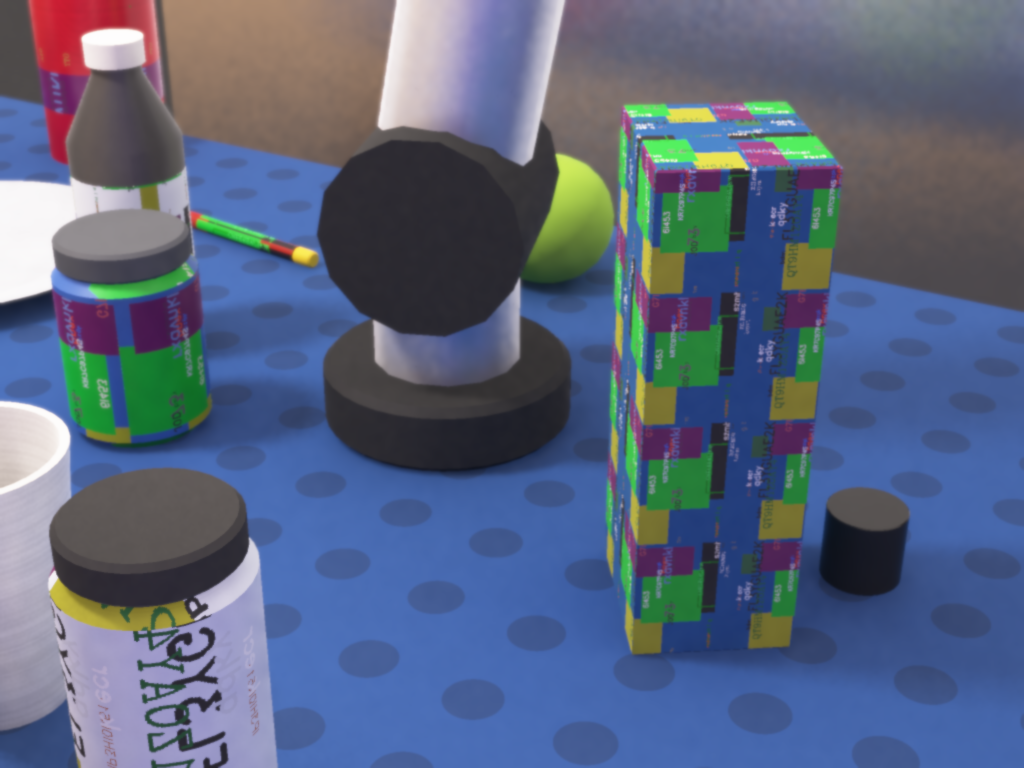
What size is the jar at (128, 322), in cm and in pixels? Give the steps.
True size ~ 11.7 cm
Edge pixels: (118, 209), (141, 446)
Apparent size = sqrt((141 - 118)**2 + (446 - 209)**2) = 238 px
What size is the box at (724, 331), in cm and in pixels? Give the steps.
True size ~ 21.4 cm
Edge pixels: (712, 650), (733, 103)
Apparent size = sqrt((733 - 712)**2 + (650 - 103)**2) = 547 px
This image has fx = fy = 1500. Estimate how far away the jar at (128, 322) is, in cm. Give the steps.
Depth = focal length * true size / apparent size = 1500 * 11.7 / 238 = 73.7 cm
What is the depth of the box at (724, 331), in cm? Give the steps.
Depth = focal length * true size / apparent size = 1500 * 21.4 / 547 = 58.7 cm
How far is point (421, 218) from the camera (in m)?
0.67
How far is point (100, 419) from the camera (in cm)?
73.0
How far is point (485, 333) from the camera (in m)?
0.72
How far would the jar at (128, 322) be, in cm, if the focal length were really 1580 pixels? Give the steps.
Depth = focal length * true size / apparent size = 1580 * 11.7 / 238 = 77.7 cm
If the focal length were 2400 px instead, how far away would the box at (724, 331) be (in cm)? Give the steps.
Depth = focal length * true size / apparent size = 2400 * 21.4 / 547 = 93.9 cm
